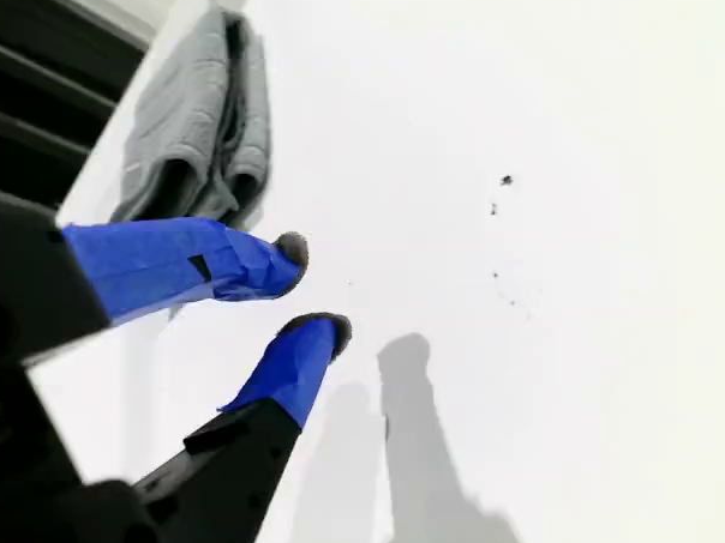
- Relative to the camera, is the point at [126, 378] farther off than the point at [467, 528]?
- yes
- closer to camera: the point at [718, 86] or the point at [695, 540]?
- the point at [695, 540]
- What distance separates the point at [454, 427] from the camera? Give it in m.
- 0.140 m
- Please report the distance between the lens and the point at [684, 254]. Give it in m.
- 0.112 m
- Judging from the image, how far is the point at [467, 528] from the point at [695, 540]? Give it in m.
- 0.050 m
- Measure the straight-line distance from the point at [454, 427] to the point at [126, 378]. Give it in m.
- 0.240 m
